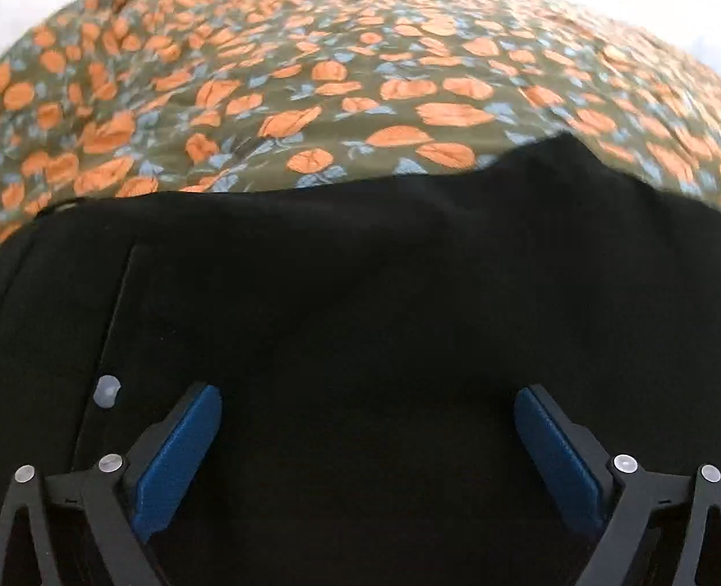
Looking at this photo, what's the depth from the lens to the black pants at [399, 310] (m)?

0.106

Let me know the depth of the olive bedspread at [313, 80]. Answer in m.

0.255

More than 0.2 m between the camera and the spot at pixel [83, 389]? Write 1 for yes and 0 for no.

0

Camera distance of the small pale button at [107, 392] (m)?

0.088

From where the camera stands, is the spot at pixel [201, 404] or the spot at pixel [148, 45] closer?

spot at pixel [201, 404]

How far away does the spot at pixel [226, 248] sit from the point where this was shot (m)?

0.112

